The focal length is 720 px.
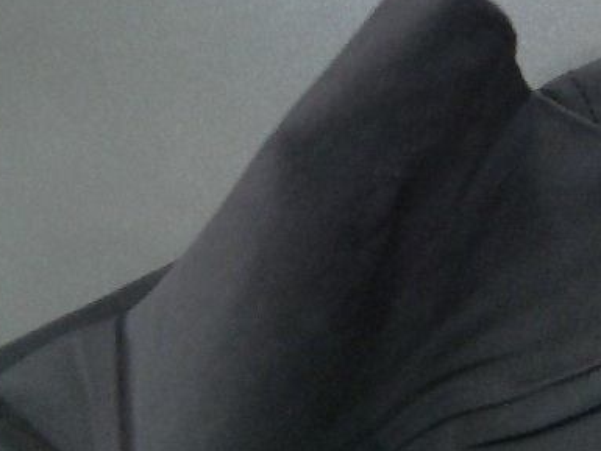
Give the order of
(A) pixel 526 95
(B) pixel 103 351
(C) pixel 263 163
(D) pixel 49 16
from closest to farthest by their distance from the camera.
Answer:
(C) pixel 263 163 → (A) pixel 526 95 → (B) pixel 103 351 → (D) pixel 49 16

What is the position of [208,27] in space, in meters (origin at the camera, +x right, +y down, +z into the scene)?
(-0.026, -0.056, 0.206)

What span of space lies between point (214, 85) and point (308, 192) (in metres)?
0.067

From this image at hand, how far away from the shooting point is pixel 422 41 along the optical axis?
0.509 feet

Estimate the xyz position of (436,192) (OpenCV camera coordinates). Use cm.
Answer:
(3.2, -0.8, 16.7)

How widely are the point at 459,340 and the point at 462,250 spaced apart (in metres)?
0.023

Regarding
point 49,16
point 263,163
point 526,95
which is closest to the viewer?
point 263,163

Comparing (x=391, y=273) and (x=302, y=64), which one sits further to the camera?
(x=302, y=64)

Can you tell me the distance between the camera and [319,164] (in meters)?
0.154

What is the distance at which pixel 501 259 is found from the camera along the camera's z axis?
17.5cm

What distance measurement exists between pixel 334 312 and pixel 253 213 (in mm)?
31

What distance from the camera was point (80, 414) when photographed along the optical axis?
0.196 m

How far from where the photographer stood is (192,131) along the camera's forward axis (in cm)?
20.4

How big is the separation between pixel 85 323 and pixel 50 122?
60 millimetres

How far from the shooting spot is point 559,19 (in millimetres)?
182

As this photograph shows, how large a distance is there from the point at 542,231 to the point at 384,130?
0.162 feet

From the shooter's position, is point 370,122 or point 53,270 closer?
point 370,122

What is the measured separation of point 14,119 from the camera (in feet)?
0.715

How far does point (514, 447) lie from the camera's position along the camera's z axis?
0.572ft

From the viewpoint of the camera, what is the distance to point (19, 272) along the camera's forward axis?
0.695 ft

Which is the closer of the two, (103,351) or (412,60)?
(412,60)

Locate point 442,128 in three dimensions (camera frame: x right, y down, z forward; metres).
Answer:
(0.033, -0.022, 0.164)

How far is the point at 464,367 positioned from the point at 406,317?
20 mm
